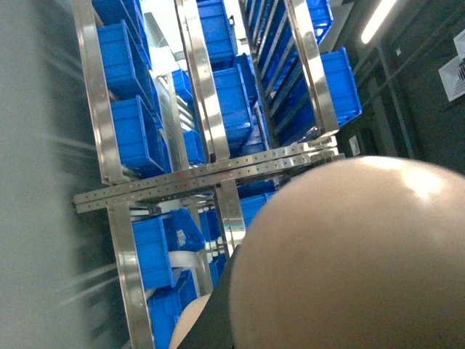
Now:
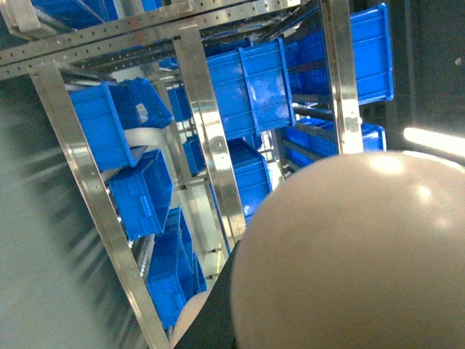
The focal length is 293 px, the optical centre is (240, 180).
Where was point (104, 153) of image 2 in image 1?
[150, 274]
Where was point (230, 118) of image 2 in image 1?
hidden
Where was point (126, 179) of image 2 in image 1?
[163, 298]
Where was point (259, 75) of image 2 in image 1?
hidden
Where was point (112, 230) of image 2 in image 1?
[146, 347]
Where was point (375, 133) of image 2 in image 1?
hidden
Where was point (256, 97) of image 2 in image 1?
hidden
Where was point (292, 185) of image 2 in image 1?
on the gripper
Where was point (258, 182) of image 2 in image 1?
hidden
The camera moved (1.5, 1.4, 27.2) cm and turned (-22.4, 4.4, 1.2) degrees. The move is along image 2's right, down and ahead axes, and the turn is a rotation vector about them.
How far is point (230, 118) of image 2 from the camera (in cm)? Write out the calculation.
In image 1: hidden, so can't triangulate
Estimated depth ≈ 123.7 cm
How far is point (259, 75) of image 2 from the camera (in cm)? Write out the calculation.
In image 1: hidden, so can't triangulate
Estimated depth ≈ 119.4 cm
